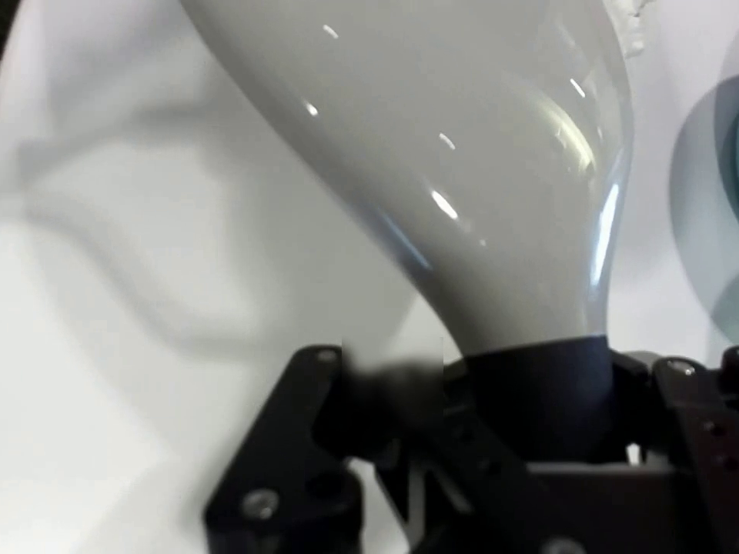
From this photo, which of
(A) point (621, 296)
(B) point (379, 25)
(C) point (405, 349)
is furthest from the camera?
(A) point (621, 296)

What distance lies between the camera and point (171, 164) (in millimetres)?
211

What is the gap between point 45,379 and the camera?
20.1 cm

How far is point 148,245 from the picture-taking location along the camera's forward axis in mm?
210

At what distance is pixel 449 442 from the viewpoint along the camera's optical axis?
0.091 metres

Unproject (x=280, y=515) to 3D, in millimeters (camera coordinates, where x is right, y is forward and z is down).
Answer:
(-13, 84, 35)

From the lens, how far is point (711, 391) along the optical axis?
0.356ft

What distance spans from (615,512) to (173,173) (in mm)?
183

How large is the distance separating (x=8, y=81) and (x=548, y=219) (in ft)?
0.606

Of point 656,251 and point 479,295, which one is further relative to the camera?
point 656,251

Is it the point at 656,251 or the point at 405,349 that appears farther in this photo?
the point at 656,251

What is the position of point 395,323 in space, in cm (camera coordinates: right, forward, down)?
(1.1, 23.9, 2.0)

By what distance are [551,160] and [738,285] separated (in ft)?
0.829

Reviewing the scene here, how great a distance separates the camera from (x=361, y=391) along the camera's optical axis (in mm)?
129

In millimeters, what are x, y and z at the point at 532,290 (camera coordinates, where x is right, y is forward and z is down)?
(36, 123, 3)

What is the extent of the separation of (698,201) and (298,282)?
23.3 centimetres

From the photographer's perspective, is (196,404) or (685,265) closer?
(196,404)

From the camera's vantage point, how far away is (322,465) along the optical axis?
95 mm

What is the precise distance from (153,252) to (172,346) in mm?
35

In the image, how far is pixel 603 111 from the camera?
128mm

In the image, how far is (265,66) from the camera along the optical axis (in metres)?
0.119

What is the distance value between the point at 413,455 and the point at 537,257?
2.04 inches

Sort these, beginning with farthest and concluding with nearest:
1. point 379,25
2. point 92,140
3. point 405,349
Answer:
point 405,349
point 92,140
point 379,25
